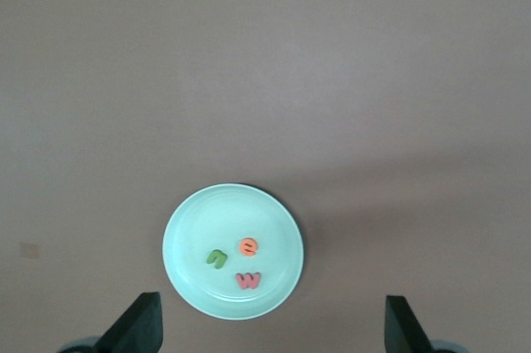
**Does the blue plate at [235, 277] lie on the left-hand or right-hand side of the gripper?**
left

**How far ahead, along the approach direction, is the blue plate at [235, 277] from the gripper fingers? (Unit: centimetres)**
37.7

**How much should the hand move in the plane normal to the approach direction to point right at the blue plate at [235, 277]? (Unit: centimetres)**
8.3 to the left, 15.1 down

